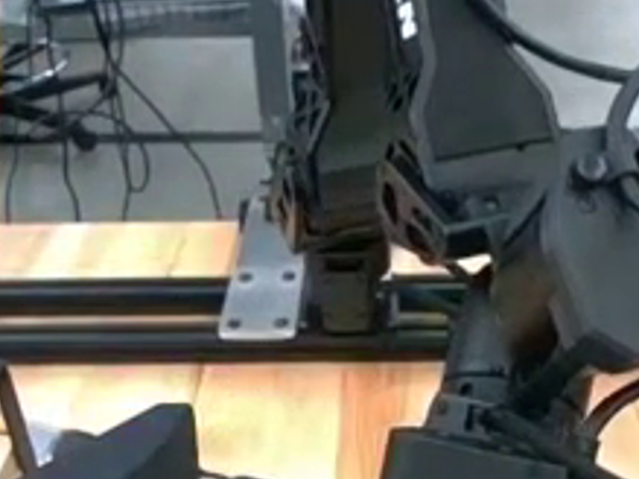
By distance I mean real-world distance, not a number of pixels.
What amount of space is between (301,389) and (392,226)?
24.0cm

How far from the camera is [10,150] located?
2634 mm

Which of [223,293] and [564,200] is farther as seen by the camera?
[223,293]

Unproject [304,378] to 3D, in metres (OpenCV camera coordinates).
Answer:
(-0.009, 0.091, 0.619)

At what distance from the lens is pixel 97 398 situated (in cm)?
61.9

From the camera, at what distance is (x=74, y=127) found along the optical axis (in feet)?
8.597

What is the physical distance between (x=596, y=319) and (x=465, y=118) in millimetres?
117

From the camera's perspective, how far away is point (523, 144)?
0.369 m

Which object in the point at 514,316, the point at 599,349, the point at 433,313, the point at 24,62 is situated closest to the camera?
the point at 599,349

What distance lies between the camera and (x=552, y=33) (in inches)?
130.01

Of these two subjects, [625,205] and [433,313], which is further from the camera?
[433,313]

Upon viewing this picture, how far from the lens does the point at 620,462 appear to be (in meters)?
0.534

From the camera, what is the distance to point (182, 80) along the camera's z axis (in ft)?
9.841

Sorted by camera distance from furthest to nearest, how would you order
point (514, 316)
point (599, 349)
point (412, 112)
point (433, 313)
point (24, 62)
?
point (24, 62) → point (433, 313) → point (412, 112) → point (514, 316) → point (599, 349)

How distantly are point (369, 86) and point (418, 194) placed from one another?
17.1cm

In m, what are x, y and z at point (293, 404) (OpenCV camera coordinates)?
(-0.016, 0.105, 0.599)

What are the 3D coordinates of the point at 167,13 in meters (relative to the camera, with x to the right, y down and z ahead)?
(-0.392, -0.590, 2.536)

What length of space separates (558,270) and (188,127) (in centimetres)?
246.7

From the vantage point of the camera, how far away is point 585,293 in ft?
0.919

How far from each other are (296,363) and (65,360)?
6.25 inches

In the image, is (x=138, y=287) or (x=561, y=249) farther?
(x=138, y=287)

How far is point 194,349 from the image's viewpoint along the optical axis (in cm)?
64.2

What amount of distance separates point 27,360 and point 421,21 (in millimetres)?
410
